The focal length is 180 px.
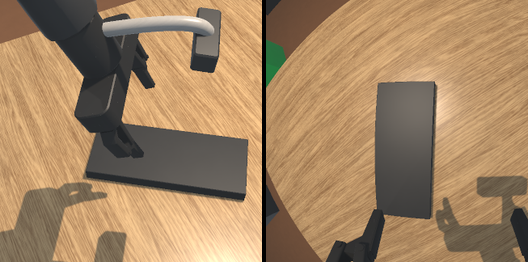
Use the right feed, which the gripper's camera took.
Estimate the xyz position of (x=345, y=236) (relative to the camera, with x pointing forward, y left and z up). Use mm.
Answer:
(377, 138, -246)

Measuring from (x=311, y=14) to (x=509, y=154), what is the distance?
2.160 meters

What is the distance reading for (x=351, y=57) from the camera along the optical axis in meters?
0.376

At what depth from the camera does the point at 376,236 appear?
0.331ft

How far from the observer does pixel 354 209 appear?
0.367 metres

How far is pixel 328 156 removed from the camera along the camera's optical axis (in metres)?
0.387

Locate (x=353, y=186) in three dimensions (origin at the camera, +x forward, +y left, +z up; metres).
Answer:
(0.368, 0.097, -0.115)

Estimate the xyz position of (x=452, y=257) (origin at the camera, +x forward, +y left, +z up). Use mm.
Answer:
(304, -106, -269)

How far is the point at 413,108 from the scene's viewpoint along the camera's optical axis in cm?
31.2

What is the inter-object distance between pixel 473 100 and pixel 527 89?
111 millimetres

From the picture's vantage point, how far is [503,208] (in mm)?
278

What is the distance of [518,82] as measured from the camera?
277mm

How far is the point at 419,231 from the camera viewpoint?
1.068 feet

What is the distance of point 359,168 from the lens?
1.191 feet
